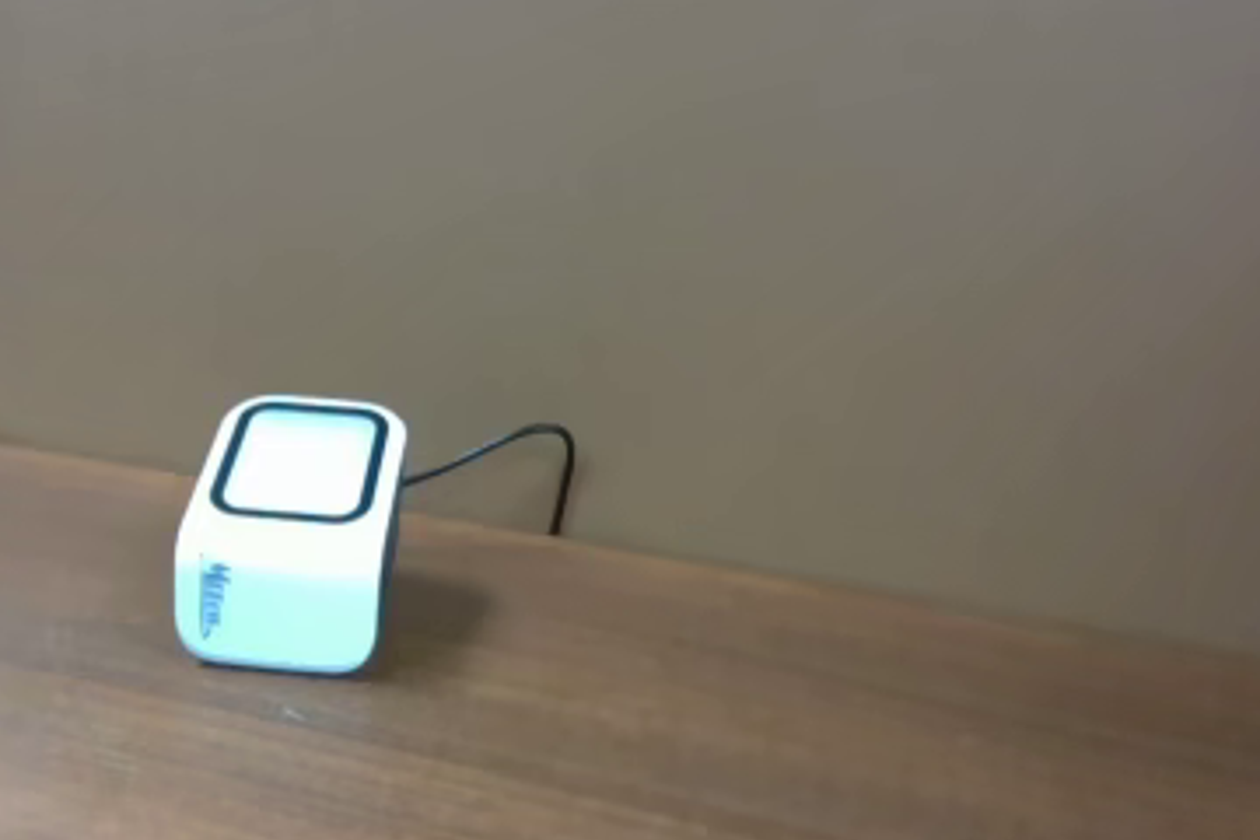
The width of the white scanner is 0.09 m.
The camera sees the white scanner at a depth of 0.48 m.
